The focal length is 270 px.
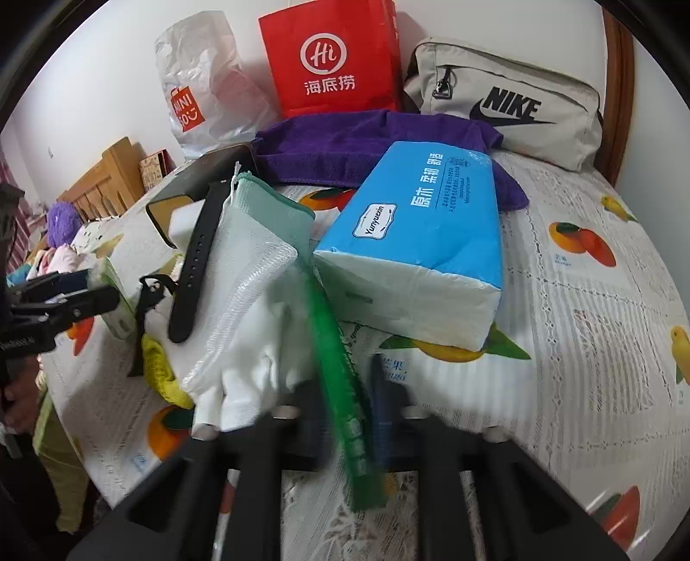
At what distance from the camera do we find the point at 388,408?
79 millimetres

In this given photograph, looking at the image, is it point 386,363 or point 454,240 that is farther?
point 386,363

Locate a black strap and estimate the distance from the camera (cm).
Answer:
(194, 276), 14.8 cm

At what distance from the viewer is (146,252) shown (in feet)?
0.83

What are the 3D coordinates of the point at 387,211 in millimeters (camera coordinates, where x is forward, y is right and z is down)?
(127, 18, -41)

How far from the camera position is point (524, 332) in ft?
0.45

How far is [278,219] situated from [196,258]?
0.205 ft

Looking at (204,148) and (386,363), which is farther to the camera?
(204,148)

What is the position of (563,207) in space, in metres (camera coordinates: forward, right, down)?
(0.214, 0.237, -0.096)

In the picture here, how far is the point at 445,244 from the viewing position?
110 millimetres

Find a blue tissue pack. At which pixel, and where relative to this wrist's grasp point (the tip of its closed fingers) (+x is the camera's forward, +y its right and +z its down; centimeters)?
(426, 233), offset (-1.5, 3.3, -6.4)

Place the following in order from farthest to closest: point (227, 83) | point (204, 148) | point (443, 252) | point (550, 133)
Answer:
point (204, 148), point (227, 83), point (550, 133), point (443, 252)

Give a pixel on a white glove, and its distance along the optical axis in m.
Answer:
[255,302], 0.111 m

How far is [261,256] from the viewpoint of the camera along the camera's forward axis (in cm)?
11.8

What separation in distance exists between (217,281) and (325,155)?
17.9 centimetres

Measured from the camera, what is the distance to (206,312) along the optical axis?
0.14m

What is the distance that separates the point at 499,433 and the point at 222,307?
0.13 metres

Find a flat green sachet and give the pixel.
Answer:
[340,370]

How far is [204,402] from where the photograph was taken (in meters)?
0.11

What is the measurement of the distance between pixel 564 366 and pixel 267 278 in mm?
169

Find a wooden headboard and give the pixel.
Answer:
(103,181)

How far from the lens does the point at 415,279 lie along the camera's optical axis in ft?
0.36
